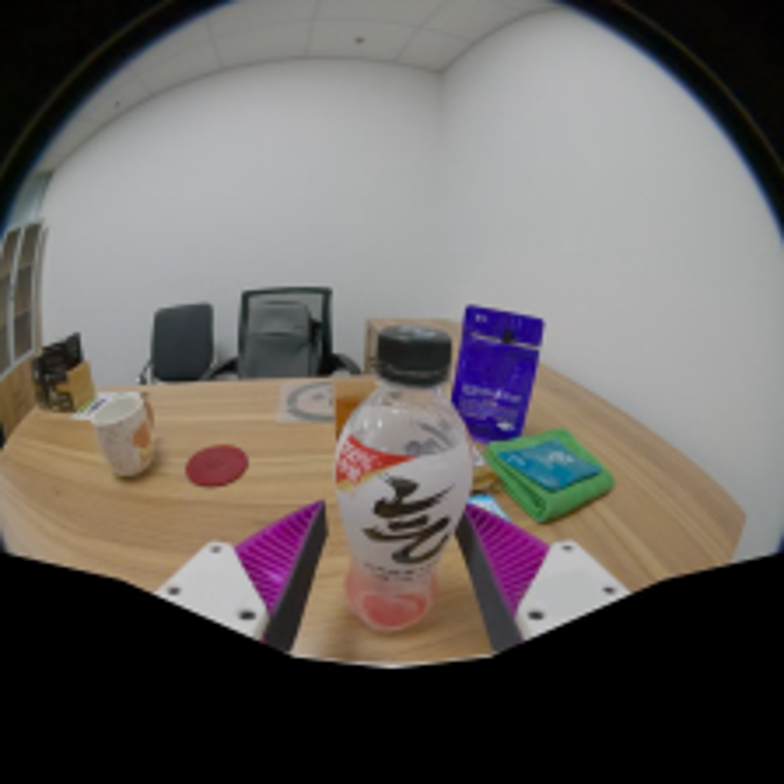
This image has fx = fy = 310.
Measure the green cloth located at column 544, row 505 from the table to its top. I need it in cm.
2.8 cm
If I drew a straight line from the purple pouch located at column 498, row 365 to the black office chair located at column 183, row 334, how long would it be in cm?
147.0 cm
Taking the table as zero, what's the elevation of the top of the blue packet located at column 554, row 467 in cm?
3.3 cm
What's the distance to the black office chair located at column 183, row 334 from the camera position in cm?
124.5 cm
